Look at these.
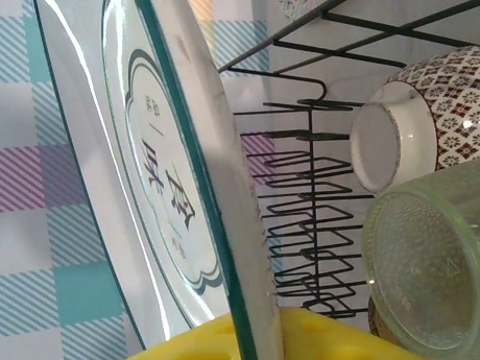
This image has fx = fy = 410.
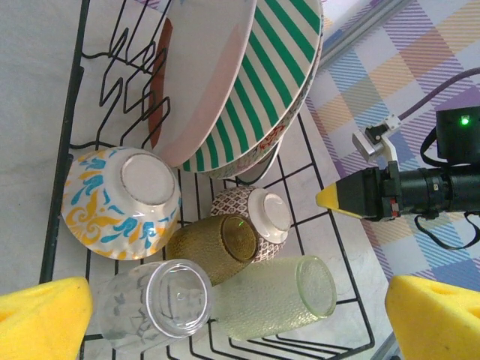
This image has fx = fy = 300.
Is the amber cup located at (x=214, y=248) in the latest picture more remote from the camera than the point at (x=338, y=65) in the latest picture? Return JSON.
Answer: {"result": false}
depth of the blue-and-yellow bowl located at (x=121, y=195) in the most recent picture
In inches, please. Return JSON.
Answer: {"result_in": 9.7}
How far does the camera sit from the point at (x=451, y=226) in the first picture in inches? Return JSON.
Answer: {"result_in": 4.4}
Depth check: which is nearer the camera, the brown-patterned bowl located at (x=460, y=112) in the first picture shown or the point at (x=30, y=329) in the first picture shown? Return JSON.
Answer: {"result": "brown-patterned bowl located at (x=460, y=112) in the first picture shown"}
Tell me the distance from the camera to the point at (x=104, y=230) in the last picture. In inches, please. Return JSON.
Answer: {"result_in": 9.8}
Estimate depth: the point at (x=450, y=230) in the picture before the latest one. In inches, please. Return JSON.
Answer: {"result_in": 4.5}
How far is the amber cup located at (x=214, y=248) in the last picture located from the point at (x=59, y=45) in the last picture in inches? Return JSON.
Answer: {"result_in": 12.7}
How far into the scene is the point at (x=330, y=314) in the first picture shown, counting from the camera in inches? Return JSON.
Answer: {"result_in": 19.4}
